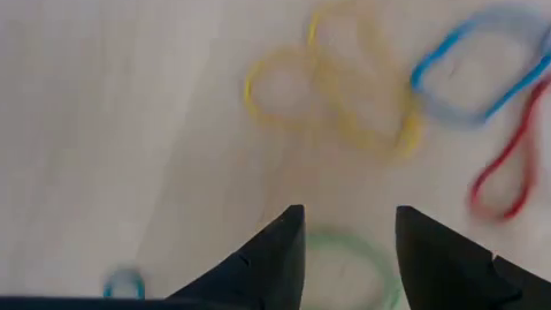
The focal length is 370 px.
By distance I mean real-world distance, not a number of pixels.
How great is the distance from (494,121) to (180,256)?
15.6 cm

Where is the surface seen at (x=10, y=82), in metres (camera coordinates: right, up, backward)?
(-0.108, 0.030, -0.160)

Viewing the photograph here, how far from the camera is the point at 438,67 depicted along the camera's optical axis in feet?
0.53

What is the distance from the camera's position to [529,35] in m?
0.16

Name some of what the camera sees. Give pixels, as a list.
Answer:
- green band (343, 284)

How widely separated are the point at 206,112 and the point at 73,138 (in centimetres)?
5.6

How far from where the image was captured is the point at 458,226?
16.9 cm

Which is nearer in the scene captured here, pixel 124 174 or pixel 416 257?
pixel 416 257

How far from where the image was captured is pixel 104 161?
0.16 m

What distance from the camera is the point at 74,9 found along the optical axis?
15.8 centimetres

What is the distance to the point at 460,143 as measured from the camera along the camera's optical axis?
166 mm

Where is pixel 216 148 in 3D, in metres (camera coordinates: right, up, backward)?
(-0.025, 0.003, -0.164)

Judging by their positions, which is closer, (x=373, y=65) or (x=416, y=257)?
(x=416, y=257)

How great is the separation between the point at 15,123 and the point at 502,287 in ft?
0.59

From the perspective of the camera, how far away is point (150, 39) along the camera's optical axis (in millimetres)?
159

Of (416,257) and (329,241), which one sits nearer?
(416,257)

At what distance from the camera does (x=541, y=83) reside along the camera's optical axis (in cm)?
16.5

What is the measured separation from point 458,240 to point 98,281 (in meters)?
0.15
